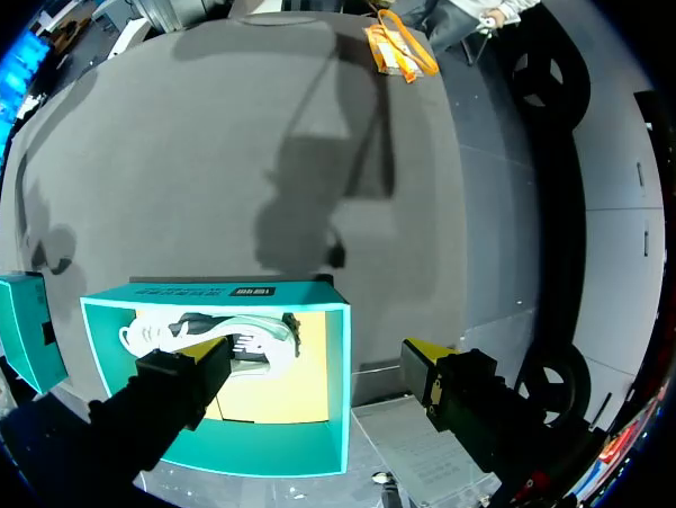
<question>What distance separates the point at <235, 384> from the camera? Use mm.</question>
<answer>approx. 351mm</answer>
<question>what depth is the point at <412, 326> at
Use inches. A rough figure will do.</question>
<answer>approx. 16in</answer>
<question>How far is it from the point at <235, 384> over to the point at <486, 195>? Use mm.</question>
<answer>approx. 1646mm</answer>
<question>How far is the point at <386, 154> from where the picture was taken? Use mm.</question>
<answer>approx. 386mm</answer>
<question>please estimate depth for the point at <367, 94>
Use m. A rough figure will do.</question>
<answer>approx. 0.37m</answer>
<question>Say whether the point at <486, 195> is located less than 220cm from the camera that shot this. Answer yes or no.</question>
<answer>yes</answer>
